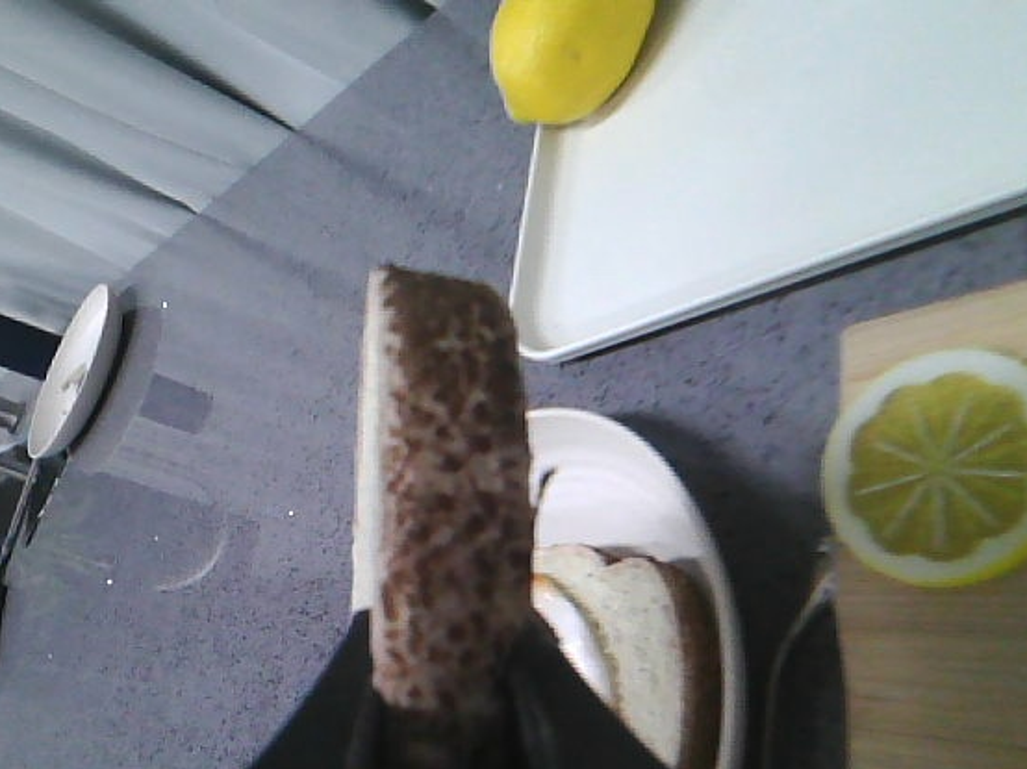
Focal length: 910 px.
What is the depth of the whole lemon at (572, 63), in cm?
38.5
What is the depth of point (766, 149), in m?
0.318
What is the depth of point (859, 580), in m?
0.217
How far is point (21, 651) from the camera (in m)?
0.842
